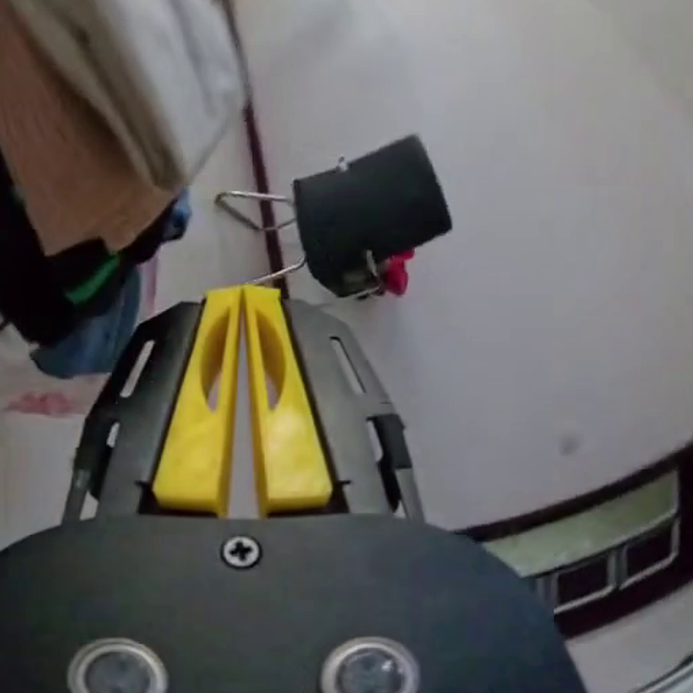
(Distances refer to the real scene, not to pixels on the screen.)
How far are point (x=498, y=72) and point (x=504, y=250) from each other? I get 1.27 m.
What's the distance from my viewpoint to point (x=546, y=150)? Close to 2.13 m.
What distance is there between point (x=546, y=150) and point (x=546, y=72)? About 0.63 m apart.
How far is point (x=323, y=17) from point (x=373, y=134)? It's about 1.34 m.
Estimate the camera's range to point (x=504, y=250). It's 2.21 m away.
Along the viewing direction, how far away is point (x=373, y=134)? Estimated at 2.38 m.
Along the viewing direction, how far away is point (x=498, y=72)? Close to 2.18 m.
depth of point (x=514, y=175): I'd estimate 2.18 m.
